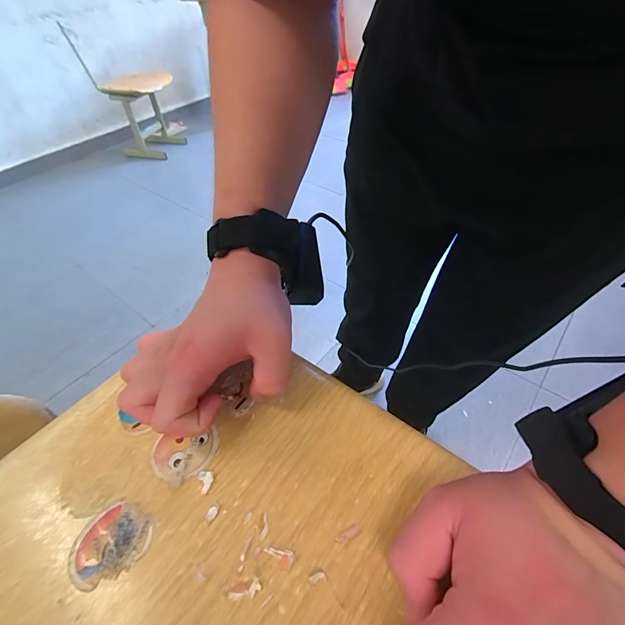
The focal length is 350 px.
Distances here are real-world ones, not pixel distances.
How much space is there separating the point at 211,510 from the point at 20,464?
143 mm

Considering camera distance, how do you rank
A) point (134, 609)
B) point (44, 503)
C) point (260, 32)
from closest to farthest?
point (134, 609), point (44, 503), point (260, 32)

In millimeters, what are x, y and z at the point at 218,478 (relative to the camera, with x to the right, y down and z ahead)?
(-60, 107, 224)

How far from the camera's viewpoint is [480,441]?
39.52 inches

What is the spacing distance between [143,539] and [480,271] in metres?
0.419

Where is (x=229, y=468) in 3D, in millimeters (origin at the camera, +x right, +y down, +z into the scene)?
(-54, 102, 229)

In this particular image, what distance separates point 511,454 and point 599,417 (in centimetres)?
96.5

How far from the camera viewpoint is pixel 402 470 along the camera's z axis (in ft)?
0.731

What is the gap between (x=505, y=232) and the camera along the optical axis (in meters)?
0.396

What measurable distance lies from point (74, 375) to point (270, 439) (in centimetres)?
135.4

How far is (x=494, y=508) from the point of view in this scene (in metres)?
0.162

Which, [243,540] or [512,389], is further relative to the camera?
[512,389]

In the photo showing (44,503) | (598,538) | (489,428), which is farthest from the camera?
(489,428)

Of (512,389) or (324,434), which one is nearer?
(324,434)

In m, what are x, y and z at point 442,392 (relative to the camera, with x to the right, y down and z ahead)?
(0.304, 0.187, 0.818)

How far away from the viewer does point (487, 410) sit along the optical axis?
105.7cm

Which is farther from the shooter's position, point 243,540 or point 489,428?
point 489,428

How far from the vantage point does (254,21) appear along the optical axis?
9.69 inches

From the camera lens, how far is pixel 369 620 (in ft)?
0.574

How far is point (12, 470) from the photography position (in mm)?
237

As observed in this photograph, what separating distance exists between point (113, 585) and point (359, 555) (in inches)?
5.32

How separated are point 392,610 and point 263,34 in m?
0.362

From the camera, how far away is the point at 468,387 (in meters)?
0.788
